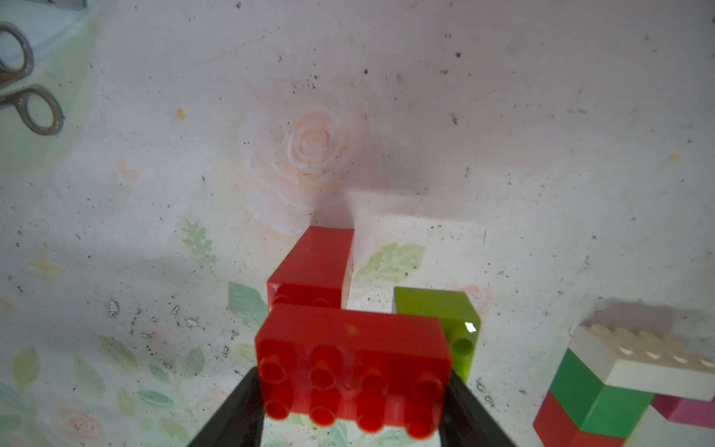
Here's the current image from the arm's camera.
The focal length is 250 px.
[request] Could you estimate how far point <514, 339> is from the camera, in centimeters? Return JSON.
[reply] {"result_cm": 19}
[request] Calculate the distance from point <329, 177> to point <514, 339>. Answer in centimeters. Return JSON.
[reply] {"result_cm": 18}
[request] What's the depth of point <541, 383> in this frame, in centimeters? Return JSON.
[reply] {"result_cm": 20}
